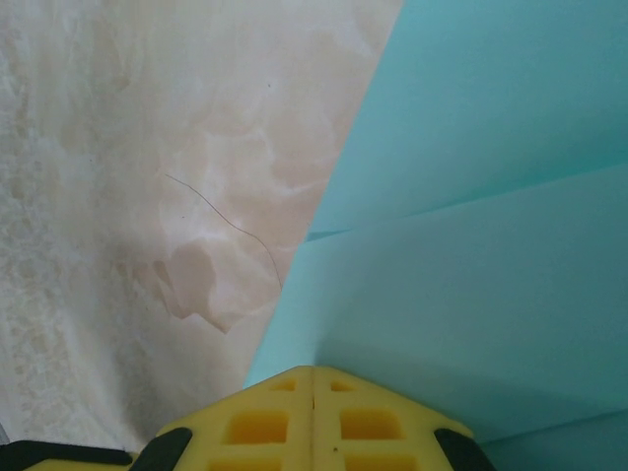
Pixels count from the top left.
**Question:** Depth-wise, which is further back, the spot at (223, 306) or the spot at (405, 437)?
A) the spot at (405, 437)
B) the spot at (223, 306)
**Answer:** B)

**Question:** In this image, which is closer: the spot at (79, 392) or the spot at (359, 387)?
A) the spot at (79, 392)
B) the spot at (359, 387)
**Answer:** B)

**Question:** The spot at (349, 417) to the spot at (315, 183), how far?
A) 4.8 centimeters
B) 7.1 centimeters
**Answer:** A)

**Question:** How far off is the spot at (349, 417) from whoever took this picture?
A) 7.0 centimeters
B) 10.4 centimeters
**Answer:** A)

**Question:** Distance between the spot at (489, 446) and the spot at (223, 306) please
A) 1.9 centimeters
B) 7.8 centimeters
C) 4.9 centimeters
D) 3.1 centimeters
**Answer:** B)

